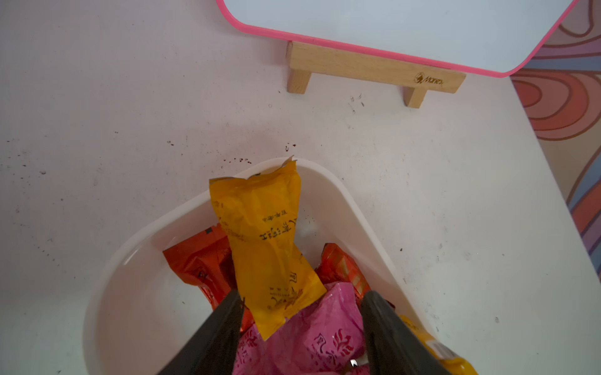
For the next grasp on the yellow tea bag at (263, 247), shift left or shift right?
Left, that's it.

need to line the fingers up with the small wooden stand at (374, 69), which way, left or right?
Should be right.

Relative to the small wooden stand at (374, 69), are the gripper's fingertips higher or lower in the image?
In the image, the gripper's fingertips appear lower than the small wooden stand at (374, 69).

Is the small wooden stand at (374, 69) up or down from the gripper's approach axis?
Go up.

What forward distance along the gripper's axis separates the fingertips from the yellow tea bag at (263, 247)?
3.1cm from the fingertips.

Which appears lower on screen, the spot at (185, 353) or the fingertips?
The spot at (185, 353) is lower in the photo.

